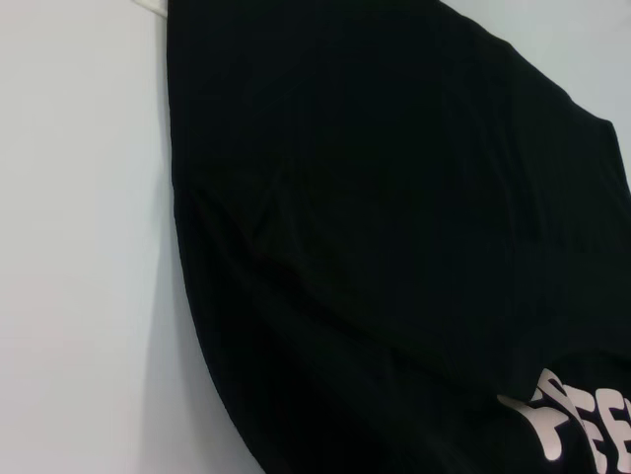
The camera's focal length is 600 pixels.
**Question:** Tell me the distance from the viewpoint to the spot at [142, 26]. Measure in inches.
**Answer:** Around 11.0 inches

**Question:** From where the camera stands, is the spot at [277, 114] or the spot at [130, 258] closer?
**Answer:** The spot at [130, 258]

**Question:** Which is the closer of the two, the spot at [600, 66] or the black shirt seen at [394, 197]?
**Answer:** The black shirt seen at [394, 197]

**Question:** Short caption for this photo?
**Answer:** Dark fabric on a white surface

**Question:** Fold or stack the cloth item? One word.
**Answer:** Fold

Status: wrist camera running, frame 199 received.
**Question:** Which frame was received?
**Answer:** Frame 199 was received.

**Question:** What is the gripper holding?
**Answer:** Nothing clearly visible

